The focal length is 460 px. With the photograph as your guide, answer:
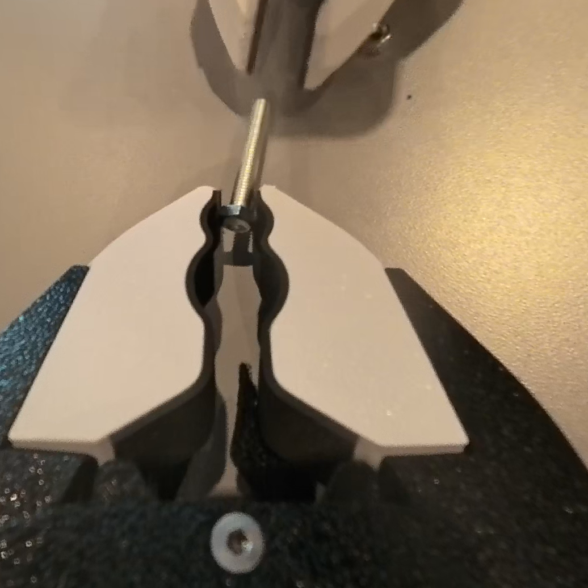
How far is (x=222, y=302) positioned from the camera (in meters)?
0.146

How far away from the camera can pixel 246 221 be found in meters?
0.124

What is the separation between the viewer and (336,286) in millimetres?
94

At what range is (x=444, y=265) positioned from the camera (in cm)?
13.6

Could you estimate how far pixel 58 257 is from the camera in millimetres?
159

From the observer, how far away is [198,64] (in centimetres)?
16.2

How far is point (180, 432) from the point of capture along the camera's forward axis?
2.89 inches

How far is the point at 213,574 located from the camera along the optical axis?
52 mm
